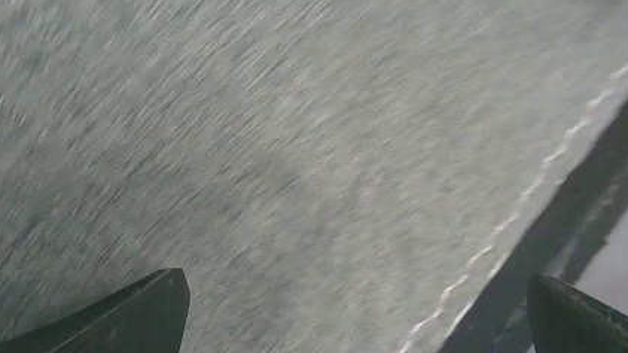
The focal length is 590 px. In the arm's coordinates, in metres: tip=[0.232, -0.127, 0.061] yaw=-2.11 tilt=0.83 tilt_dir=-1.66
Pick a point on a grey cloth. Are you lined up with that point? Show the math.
Grey cloth: pixel (301, 79)
Going straight down, the gripper lands at: (252, 219)
Error right in the picture: about 0.021 m
Error up in the picture: about 0.039 m
Picture right, in the arm's axes = (cos(yaw), sin(yaw)) = (cos(-2.11), sin(-2.11)) = (-0.513, -0.858)
Picture up, in the arm's axes = (-sin(yaw), cos(yaw)) = (0.858, -0.513)
Move = error right * picture right + error up * picture up = 0.021 * (-0.513, -0.858) + 0.039 * (0.858, -0.513) = (0.023, -0.038) m
Target = tip + move = (0.232, -0.127) + (0.023, -0.038) = (0.255, -0.165) m
Distance to move = sqrt(0.023^2 + (-0.038)^2) = 0.044 m
Lined up (within 0.02 m)? 0.044 >= 0.02, so no
